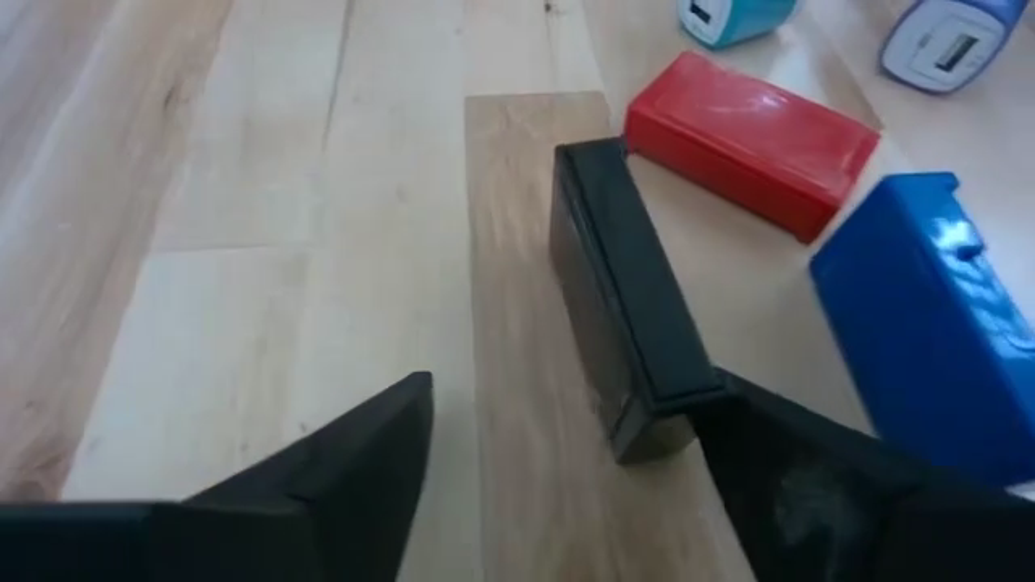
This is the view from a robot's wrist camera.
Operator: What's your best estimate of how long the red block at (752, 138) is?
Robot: 0.061 m
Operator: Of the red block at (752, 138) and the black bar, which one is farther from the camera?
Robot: the red block
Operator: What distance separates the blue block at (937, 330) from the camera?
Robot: 0.099 m
